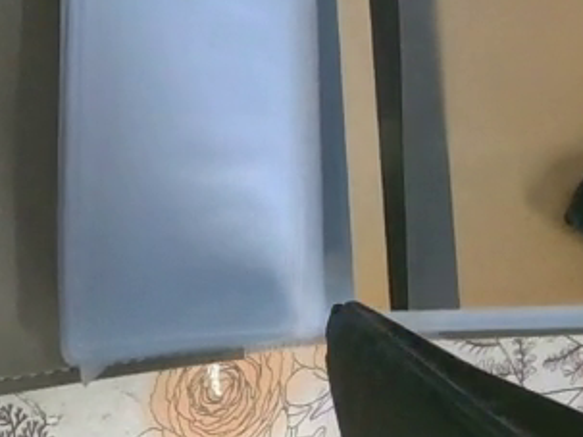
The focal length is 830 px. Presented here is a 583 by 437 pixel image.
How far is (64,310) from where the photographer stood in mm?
133

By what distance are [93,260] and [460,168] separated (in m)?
0.074

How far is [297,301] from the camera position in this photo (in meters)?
0.162

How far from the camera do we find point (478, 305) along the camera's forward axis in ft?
0.545

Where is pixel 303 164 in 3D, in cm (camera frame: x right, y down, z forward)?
(0.1, -1.0, 16.3)

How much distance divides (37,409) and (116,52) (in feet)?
0.258

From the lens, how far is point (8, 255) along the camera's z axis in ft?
0.468

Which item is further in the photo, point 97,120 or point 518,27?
point 518,27

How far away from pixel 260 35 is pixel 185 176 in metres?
0.031

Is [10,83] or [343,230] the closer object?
[10,83]

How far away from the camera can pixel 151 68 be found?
0.139 m

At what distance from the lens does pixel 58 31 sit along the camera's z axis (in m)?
0.147

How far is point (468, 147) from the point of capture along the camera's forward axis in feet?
0.551

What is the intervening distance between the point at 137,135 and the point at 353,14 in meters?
0.056

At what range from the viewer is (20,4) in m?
0.144

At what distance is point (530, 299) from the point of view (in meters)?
0.167

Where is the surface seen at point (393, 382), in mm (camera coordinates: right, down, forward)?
(14, 23, 122)

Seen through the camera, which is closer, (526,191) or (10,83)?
(10,83)

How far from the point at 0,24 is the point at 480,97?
91 mm

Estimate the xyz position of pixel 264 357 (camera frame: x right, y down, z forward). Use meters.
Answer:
(-0.007, 0.033, 0.204)

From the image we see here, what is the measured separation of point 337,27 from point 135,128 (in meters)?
0.052
